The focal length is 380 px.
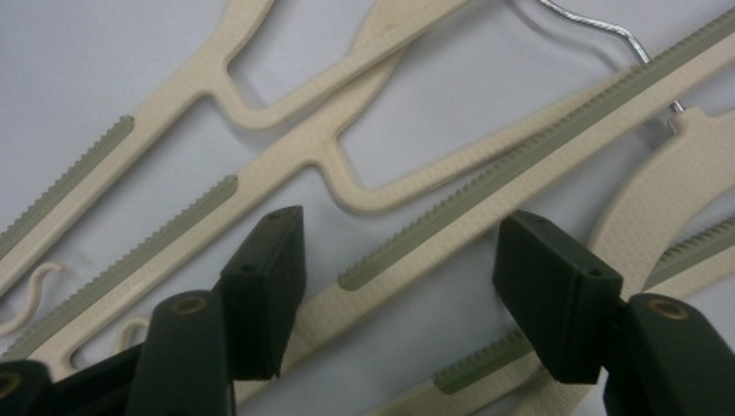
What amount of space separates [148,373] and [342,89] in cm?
8.7

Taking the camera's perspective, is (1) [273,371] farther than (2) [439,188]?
No

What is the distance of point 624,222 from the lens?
0.10 m

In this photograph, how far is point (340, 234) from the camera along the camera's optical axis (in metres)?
0.11

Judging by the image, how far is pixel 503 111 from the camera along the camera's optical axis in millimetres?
110

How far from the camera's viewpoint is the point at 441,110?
0.364 ft

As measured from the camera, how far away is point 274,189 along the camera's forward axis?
10.8 cm

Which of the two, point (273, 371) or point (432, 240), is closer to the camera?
point (273, 371)

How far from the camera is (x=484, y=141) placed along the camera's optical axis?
10.8cm

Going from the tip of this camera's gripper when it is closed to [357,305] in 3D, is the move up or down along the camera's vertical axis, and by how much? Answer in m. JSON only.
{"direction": "down", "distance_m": 0.019}

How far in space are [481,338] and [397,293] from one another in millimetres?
25

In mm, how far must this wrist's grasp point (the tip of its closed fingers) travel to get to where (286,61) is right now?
61

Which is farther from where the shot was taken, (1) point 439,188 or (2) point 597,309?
(1) point 439,188

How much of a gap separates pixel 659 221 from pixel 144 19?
16.0 cm

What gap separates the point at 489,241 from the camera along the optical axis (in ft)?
0.34

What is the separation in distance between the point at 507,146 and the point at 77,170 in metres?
0.12

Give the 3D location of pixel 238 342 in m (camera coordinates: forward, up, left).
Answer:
(0.065, -0.023, 0.022)

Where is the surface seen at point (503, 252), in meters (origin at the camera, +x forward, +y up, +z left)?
(0.085, -0.010, -0.031)

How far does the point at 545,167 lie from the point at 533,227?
0.104 ft

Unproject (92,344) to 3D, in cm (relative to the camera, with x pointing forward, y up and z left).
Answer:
(10.3, -3.7, 7.5)

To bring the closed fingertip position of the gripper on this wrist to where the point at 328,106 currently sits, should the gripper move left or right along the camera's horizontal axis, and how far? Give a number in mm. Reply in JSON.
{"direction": "left", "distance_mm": 20}

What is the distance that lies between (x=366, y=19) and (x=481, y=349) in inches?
3.95

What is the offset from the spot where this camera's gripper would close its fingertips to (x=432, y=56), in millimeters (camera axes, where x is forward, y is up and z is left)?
(1, 52, -11)

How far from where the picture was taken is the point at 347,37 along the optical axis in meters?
0.12

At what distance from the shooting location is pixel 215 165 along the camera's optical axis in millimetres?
110
